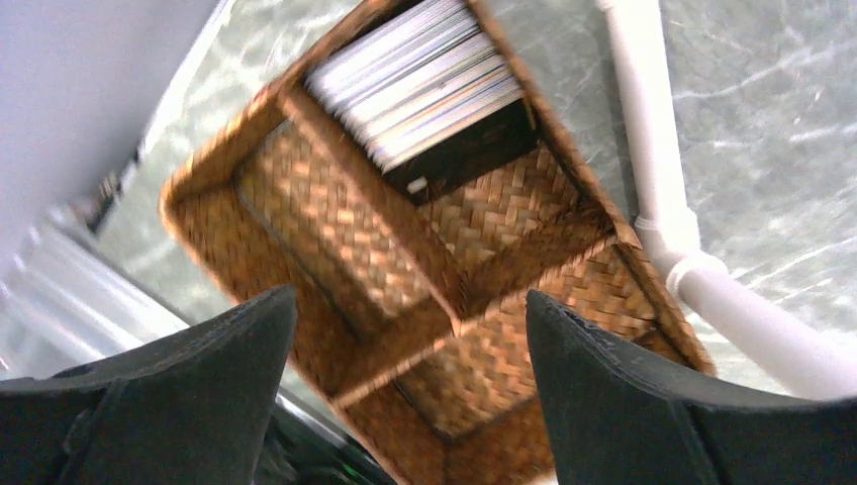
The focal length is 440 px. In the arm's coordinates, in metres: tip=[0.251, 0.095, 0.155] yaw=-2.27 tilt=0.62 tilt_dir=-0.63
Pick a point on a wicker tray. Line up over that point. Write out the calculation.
Wicker tray: at (468, 255)
Spot straight below the gripper: (430, 212)
Error right in the picture: about 0.026 m
Error up in the picture: about -0.029 m
Picture right, in the arm's axes = (cos(yaw), sin(yaw)) = (cos(-2.27), sin(-2.27)) = (-0.644, -0.765)
Picture up, in the arm's axes = (-sin(yaw), cos(yaw)) = (0.765, -0.644)
Move = error right * picture right + error up * picture up = 0.026 * (-0.644, -0.765) + (-0.029) * (0.765, -0.644) = (-0.039, -0.001) m
New position = tip + move = (0.251, 0.095) + (-0.039, -0.001) = (0.212, 0.094) m
Distance to move = sqrt((-0.039)^2 + (-0.001)^2) = 0.039 m
Lined up to begin with (within 0.02 m)? 0.039 >= 0.02, so no
